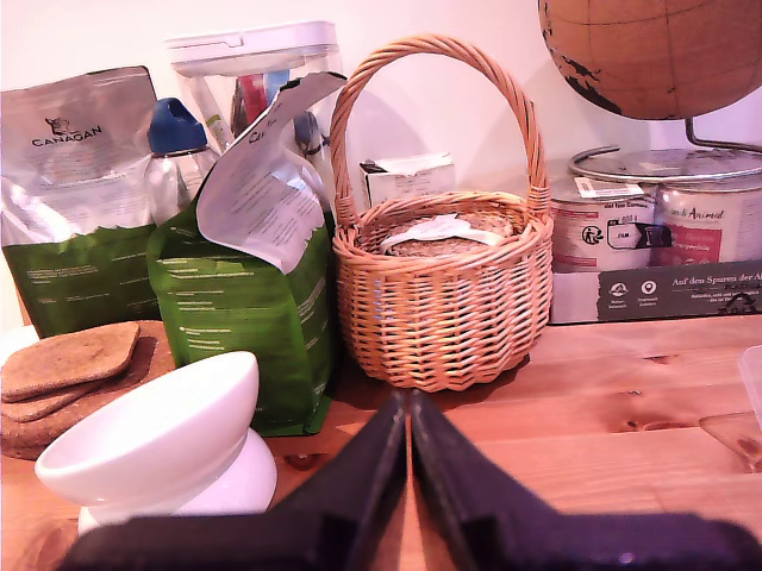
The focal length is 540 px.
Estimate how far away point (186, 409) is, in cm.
30.1
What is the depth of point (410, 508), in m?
0.319
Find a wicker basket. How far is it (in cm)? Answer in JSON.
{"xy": [441, 297], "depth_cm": 37.8}
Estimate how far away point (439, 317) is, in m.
0.383
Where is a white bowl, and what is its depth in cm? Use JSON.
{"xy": [166, 439], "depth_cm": 26.8}
